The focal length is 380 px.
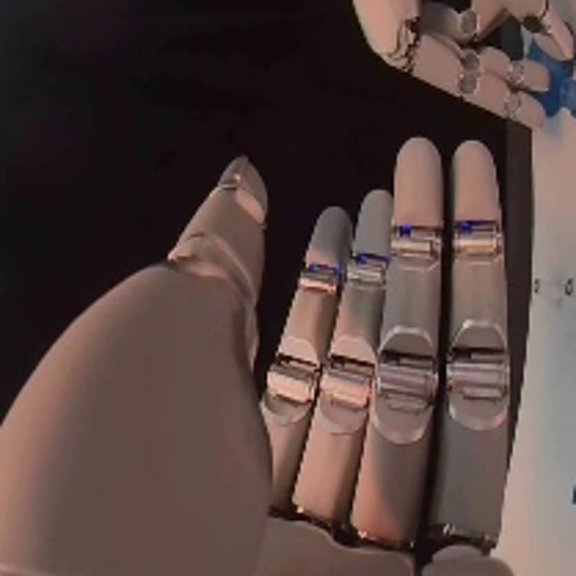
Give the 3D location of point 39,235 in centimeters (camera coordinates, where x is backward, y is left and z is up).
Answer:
(-67.7, 51.8, 9.3)

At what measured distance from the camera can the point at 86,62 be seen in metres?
0.73

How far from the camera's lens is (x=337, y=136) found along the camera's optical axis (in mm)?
631

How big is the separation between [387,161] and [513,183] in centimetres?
32.8

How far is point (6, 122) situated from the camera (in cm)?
74.3

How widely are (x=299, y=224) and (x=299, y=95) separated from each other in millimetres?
199

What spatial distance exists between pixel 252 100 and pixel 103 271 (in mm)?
378

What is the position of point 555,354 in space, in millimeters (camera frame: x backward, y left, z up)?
(-218, -179, -33)

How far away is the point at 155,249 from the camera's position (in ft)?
2.10

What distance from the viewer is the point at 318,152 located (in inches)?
24.83

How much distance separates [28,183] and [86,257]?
246 millimetres

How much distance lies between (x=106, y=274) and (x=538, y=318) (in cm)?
65.7

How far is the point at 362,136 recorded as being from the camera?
2.054ft

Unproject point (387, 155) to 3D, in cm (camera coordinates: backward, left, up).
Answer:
(-61.8, -17.0, 17.7)

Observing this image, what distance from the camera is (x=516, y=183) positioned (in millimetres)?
302

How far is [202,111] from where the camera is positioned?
2.196ft

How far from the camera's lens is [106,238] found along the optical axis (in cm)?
65.5

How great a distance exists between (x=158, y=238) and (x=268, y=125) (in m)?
0.26
